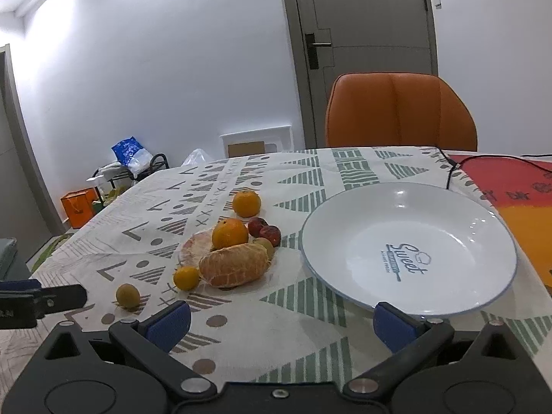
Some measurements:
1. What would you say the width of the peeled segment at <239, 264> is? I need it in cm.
roughly 3.7 centimeters
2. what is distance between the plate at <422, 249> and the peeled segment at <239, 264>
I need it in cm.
They're about 18.3 centimeters apart.
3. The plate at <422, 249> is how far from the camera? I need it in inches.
I'd estimate 10.5 inches.
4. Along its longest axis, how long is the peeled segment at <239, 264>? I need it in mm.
Best guess, 67 millimeters.
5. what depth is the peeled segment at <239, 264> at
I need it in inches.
Looks like 10.4 inches.
